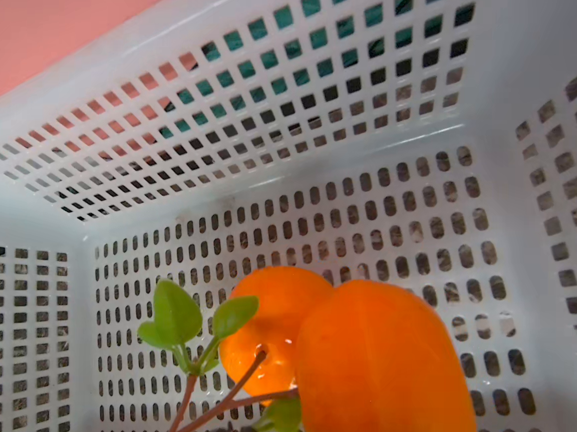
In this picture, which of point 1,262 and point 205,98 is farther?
point 1,262

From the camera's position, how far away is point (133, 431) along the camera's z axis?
0.204m

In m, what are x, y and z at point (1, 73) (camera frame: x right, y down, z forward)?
(-0.164, -0.077, 0.175)

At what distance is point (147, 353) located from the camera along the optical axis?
21.4 cm

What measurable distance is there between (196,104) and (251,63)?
0.032 m

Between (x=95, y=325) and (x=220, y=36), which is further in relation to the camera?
(x=95, y=325)

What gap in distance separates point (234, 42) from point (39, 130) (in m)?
0.111

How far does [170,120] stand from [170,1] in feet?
0.162

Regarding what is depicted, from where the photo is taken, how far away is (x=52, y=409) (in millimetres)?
195

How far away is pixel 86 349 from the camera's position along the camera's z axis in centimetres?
22.4

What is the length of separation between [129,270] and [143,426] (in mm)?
102

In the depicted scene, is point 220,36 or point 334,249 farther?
point 334,249

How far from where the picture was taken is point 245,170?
0.210 meters

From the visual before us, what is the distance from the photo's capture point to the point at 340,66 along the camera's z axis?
0.158 m

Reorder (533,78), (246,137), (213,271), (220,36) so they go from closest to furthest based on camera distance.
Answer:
(220,36) → (533,78) → (246,137) → (213,271)

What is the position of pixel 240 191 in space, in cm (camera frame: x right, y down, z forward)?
(-3.3, -1.4, 22.3)

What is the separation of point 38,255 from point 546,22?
292mm

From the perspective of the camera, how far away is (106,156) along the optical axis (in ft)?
0.612

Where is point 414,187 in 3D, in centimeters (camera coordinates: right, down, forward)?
(6.5, -1.3, 19.8)

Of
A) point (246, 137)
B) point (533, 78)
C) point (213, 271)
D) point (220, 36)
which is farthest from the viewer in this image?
point (213, 271)

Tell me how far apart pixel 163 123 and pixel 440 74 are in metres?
0.131

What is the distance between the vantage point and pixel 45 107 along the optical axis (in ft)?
0.498

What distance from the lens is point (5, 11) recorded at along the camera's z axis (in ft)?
0.493
